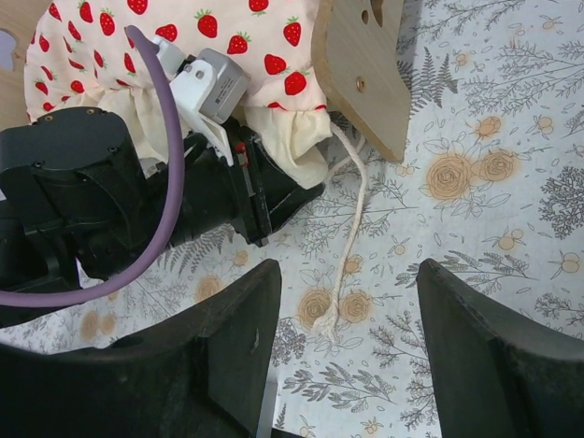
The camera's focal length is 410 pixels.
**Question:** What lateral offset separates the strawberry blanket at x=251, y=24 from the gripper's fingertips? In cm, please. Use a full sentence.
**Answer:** The sideways correction needed to align the end effector with the strawberry blanket at x=251, y=24 is 7.7 cm to the left.

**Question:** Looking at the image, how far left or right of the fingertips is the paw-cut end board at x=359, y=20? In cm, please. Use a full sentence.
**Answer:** The TCP must translate sideways to align with the paw-cut end board at x=359, y=20, by 0.7 cm to the right.

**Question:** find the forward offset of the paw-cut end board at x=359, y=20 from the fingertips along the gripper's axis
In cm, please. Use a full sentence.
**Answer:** In the pointing direction, the distance still to close between the jaws and the paw-cut end board at x=359, y=20 is 23.0 cm.

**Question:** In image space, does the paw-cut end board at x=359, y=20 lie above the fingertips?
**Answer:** Yes.

